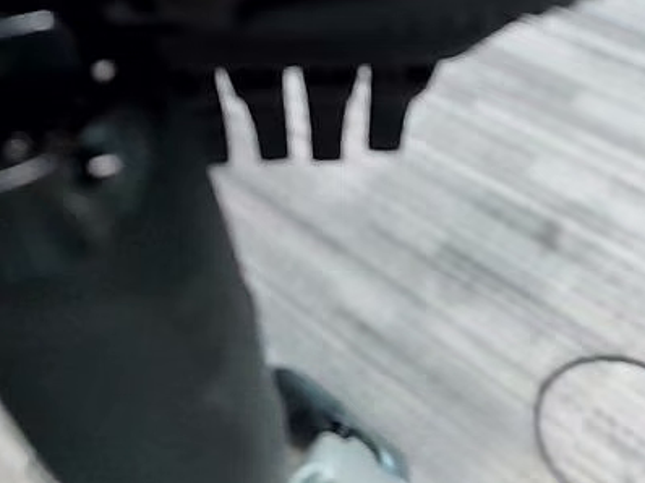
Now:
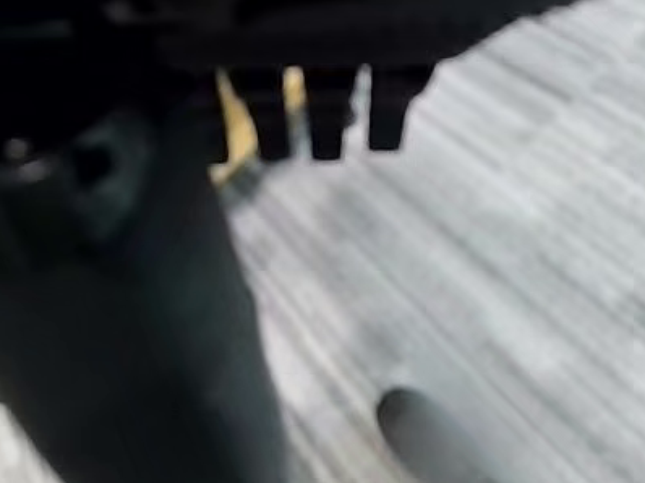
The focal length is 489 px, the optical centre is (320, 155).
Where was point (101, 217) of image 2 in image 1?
on the gripper
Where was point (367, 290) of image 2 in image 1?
hidden
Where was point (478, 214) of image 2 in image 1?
[320, 199]
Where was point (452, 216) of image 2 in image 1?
[298, 204]
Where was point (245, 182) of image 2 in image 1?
hidden
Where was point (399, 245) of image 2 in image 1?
[254, 240]
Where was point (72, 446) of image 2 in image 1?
on the gripper
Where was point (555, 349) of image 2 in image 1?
[392, 303]
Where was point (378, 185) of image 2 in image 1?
[229, 187]
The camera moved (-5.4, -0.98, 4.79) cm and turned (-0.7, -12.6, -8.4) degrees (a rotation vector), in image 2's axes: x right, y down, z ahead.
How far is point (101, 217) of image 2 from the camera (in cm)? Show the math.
In image 1: it moves with the camera, so can't triangulate
Depth ≈ 6.0 cm
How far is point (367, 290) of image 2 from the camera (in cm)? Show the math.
In image 1: hidden, so can't triangulate
Depth ≈ 56.6 cm
